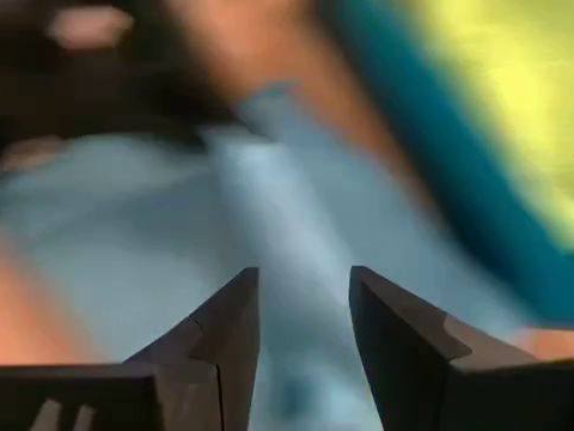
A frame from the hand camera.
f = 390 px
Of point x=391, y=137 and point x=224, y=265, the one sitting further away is point x=391, y=137.
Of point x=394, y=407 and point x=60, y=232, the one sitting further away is point x=60, y=232.
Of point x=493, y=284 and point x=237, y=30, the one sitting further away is point x=237, y=30.
